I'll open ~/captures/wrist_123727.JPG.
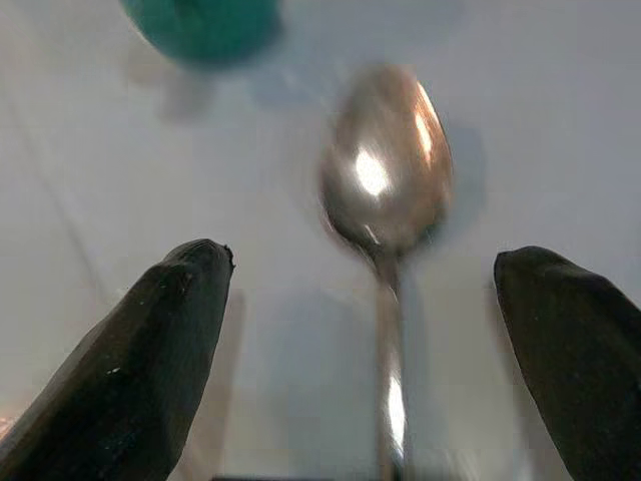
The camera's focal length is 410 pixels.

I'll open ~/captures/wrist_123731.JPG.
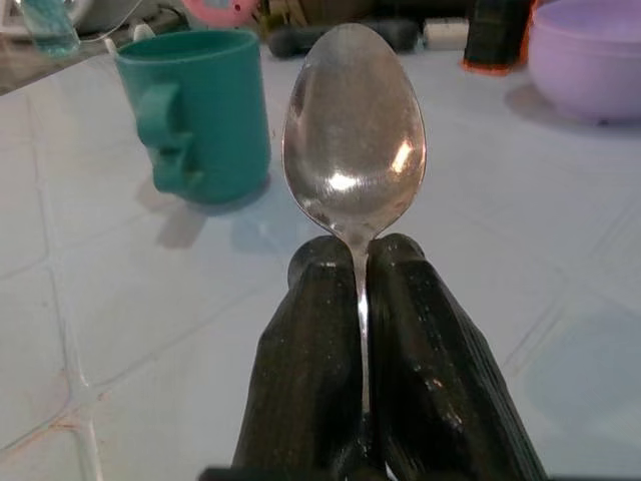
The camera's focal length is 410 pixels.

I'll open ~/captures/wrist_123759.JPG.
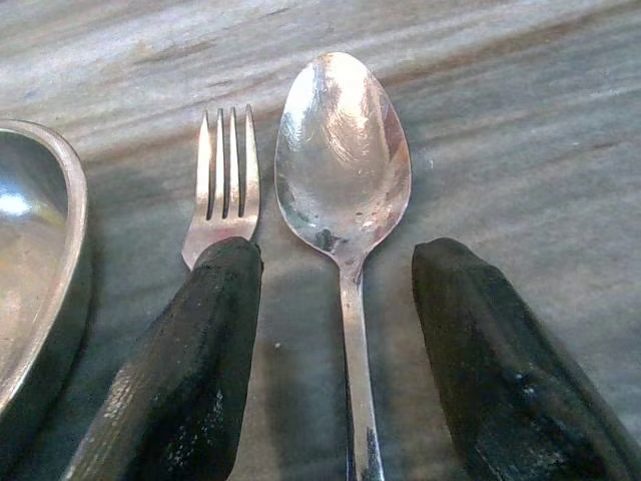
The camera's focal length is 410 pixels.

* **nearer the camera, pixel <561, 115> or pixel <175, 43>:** pixel <561, 115>
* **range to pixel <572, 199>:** 4.2 inches
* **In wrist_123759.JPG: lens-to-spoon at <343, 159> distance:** 5.1 inches
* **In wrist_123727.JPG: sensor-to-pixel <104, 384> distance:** 2.2 inches
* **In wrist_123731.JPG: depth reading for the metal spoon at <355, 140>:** 4.5 inches
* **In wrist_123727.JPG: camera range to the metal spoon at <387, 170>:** 4.7 inches
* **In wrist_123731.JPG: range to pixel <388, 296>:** 2.8 inches
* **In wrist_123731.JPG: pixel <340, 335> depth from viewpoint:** 2.5 inches
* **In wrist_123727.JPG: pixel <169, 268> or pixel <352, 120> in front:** pixel <169, 268>
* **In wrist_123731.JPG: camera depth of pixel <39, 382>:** 6.4 inches
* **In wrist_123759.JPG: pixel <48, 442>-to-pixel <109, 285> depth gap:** 0.9 inches
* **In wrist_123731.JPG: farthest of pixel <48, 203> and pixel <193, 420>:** pixel <48, 203>
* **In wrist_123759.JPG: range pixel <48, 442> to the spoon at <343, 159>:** 4.2 inches
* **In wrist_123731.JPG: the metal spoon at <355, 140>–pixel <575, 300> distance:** 5.5 inches
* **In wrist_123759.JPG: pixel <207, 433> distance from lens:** 2.4 inches
